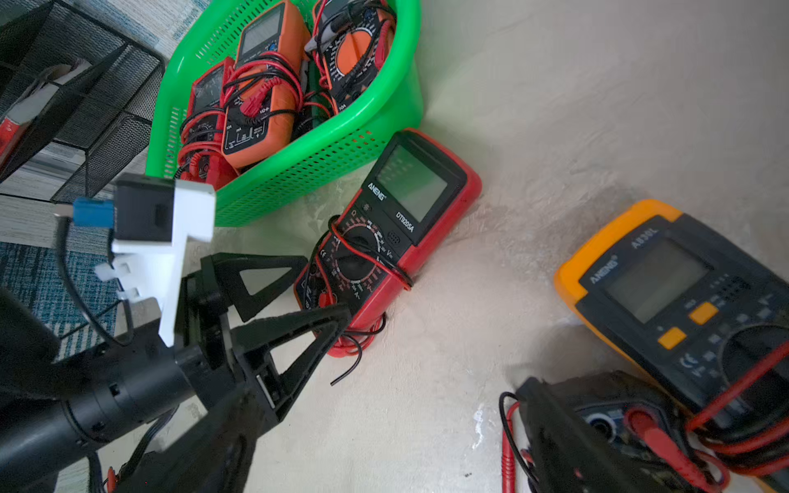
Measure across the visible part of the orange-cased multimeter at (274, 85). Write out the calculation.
True span ≈ 7.5 cm
Edges: (229, 81), (303, 88)
Apparent span = √((303 − 229)² + (88 − 81)²) = 74 px
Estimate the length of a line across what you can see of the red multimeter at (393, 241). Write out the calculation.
True span ≈ 8.2 cm
Edges: (346, 208), (423, 263)
Apparent span = √((423 − 346)² + (263 − 208)²) = 95 px
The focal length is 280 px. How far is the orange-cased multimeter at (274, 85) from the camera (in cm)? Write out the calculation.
Distance = focal length × true span / apparent span = 280 × 7.5 / 74 = 28.4 cm
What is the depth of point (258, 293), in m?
0.26
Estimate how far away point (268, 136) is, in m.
0.26
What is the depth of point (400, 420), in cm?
23.2
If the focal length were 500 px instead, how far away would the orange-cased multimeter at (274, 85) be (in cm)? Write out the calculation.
Distance = focal length × true span / apparent span = 500 × 7.5 / 74 = 50.7 cm
